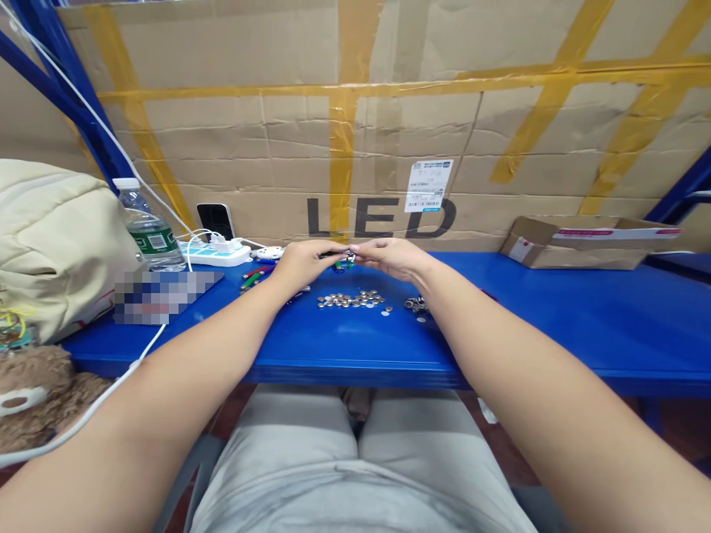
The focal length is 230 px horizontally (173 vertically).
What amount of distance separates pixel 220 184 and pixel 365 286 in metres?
0.41

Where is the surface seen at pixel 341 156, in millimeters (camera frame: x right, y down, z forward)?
(-28, -283, 455)

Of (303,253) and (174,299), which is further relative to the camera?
(174,299)

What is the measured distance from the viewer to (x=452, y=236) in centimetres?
59.1

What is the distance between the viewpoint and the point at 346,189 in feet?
1.65

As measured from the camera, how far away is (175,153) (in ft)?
1.35

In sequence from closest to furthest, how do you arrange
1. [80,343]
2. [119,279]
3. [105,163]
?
[80,343] → [119,279] → [105,163]

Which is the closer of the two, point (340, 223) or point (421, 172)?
point (421, 172)

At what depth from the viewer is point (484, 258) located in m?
0.63

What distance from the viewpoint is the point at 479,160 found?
18.95 inches

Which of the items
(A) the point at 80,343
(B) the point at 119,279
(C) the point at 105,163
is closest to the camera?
(A) the point at 80,343

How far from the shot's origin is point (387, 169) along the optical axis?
480 millimetres

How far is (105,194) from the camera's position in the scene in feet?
0.94

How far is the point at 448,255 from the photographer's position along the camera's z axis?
657 millimetres

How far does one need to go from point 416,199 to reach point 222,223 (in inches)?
18.26

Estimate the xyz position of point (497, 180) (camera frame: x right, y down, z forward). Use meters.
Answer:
(0.277, -0.224, 0.512)

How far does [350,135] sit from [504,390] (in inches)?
20.67

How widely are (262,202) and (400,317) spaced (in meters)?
0.42

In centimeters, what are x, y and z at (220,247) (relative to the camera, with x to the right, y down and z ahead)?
(-28.9, -5.3, 46.2)

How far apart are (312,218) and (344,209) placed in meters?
0.08

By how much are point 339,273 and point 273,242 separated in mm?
222

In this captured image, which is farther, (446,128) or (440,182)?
(440,182)

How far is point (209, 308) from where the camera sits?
320 millimetres
